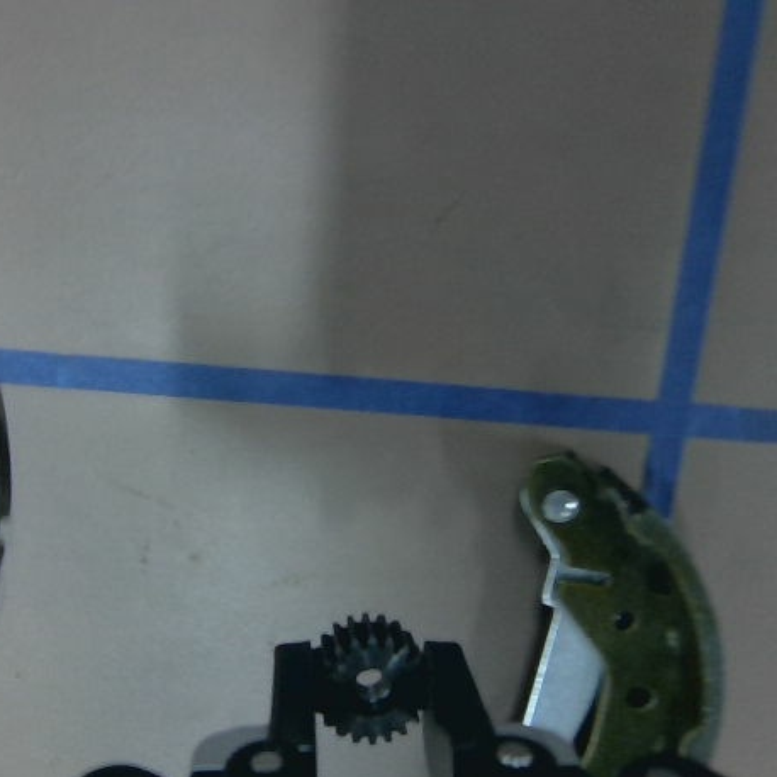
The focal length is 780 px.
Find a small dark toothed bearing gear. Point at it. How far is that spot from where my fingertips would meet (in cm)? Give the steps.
Where the fingertips would meet: at (367, 691), depth: about 16.0 cm
Small dark toothed bearing gear: at (372, 657), depth: about 15.3 cm
Forward = object depth - fingertip depth = 15.3 - 16.0 = -0.7 cm
Right of the fingertips: about 0.0 cm
Down from the fingertips: about -0.9 cm
Straight-line distance = sqrt(forward^2 + right^2 + down^2) = sqrt((-0.7)^2 + 0.0^2 + (-0.9)^2) = 1.1 cm
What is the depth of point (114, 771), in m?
0.107
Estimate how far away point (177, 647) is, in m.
0.233
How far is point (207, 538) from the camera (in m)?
0.223
